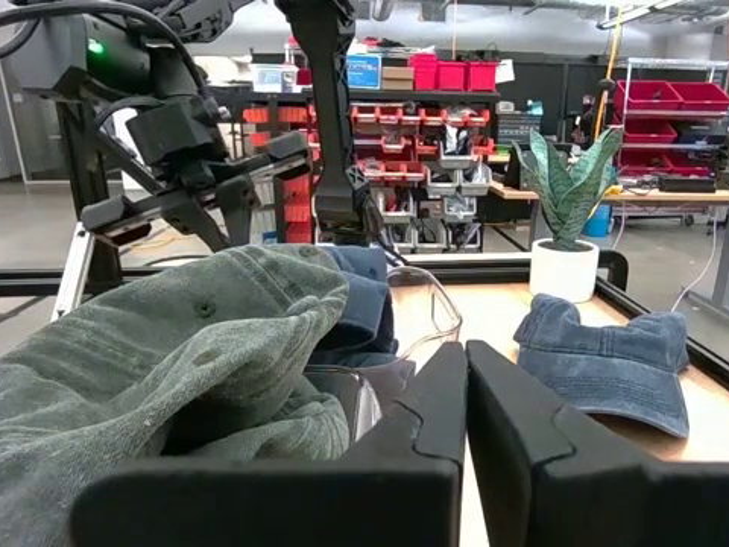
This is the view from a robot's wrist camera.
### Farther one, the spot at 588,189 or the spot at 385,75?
the spot at 385,75

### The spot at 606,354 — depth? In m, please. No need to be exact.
0.43 m

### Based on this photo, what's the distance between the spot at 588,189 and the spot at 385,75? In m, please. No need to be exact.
1.77 m

